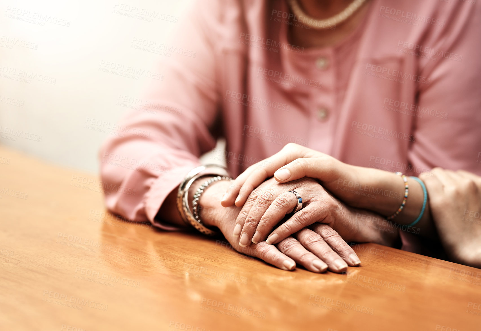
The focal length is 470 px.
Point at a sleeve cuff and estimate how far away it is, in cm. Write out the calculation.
Position in the image: (163, 192)
Endpoints: (150, 221), (192, 163)
Span in pixels = sqrt((192 - 150)^2 + (221 - 163)^2) = 72 px
Physical span: about 8.3 cm
Depth = focal length * physical span / span in pixels = 470 * 8.3 / 72 = 54.2 cm
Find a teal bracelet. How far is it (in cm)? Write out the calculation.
Position in the image: (423, 202)
Endpoints: (418, 221), (421, 180)
Span in pixels = sqrt((421 - 418)^2 + (221 - 180)^2) = 41 px
Physical span: about 4.5 cm
Depth = focal length * physical span / span in pixels = 470 * 4.5 / 41 = 51.6 cm
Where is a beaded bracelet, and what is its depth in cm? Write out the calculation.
Position in the image: (185, 195)
Endpoints: (188, 225), (203, 165)
Span in pixels = sqrt((203 - 188)^2 + (225 - 165)^2) = 62 px
Physical span: about 6.7 cm
Depth = focal length * physical span / span in pixels = 470 * 6.7 / 62 = 50.8 cm
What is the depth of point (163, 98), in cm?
67.4
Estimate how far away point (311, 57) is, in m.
0.648
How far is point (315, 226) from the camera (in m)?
0.467
